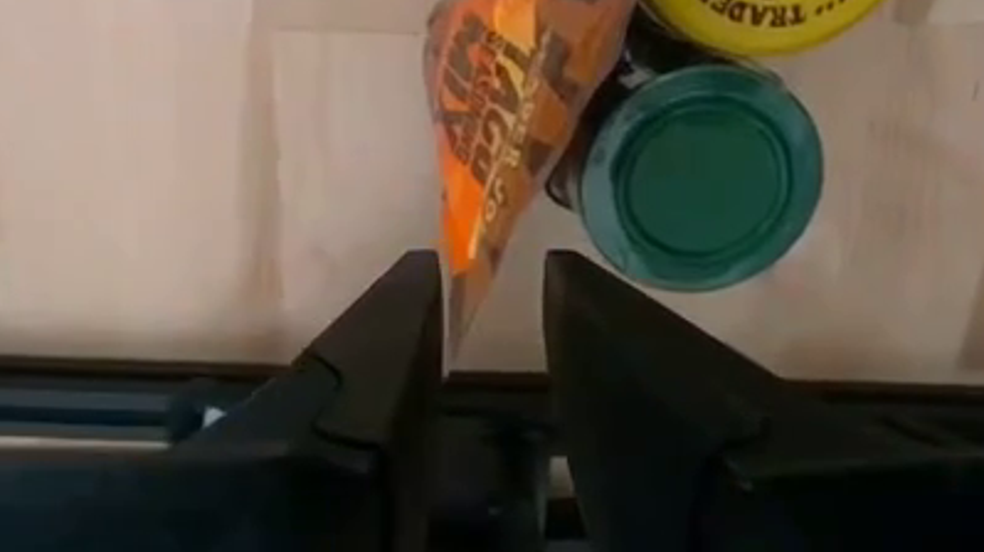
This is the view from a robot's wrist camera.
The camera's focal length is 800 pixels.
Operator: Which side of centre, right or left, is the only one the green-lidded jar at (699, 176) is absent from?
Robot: Left.
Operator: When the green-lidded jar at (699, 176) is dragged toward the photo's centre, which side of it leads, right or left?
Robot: Left.
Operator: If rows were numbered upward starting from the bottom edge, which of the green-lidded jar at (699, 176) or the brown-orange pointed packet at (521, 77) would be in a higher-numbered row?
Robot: The brown-orange pointed packet.
